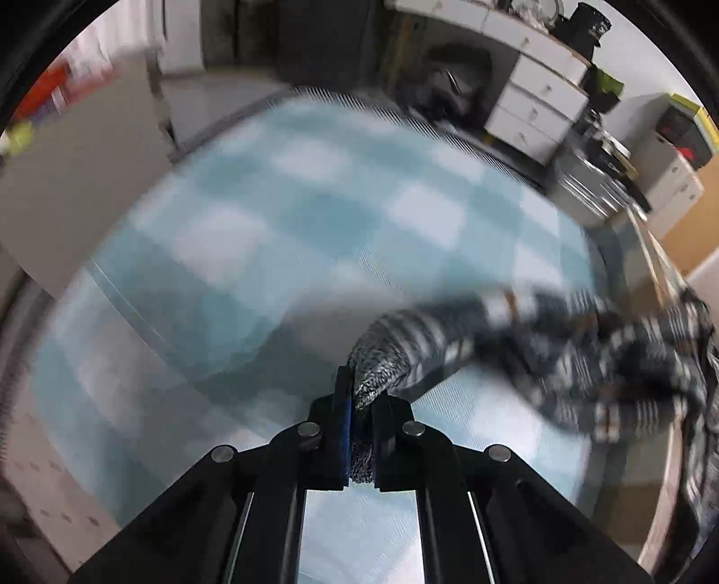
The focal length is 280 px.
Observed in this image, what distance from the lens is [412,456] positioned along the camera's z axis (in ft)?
0.227

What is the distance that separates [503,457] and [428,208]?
0.234 m

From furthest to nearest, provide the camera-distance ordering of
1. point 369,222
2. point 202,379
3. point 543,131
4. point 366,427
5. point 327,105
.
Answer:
1. point 543,131
2. point 327,105
3. point 369,222
4. point 202,379
5. point 366,427

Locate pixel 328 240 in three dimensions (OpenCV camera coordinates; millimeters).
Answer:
(-23, -52, 209)

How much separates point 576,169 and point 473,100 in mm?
590

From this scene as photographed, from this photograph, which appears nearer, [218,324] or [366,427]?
[366,427]

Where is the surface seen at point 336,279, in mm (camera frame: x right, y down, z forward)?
(-16, -19, 195)

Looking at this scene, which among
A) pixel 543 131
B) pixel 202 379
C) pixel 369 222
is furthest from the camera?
pixel 543 131

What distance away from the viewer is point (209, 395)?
0.469ft

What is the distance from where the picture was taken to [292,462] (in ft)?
0.201

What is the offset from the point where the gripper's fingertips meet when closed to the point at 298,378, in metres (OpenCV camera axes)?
(-0.035, 0.008, 0.028)

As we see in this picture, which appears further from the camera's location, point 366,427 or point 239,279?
point 239,279

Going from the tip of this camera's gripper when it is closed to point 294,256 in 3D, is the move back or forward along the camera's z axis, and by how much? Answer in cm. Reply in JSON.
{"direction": "forward", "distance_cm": 6.7}

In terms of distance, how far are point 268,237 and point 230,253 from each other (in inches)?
1.26

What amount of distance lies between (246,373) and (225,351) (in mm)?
20

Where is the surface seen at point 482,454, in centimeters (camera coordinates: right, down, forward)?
(3.5, 4.2, 6.4)

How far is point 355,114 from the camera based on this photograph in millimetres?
320

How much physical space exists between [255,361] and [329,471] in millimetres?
110

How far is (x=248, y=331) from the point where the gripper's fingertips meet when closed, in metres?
0.081

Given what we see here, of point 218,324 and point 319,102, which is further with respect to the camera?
point 319,102

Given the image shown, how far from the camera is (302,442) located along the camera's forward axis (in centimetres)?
7.0

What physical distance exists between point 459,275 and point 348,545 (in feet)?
0.694

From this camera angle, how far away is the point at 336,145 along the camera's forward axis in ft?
0.892

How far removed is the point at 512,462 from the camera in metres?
0.058

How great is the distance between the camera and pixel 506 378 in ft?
0.569

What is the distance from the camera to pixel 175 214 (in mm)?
196

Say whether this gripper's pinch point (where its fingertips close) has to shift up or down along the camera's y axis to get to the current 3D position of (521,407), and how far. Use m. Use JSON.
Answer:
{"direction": "down", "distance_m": 0.038}
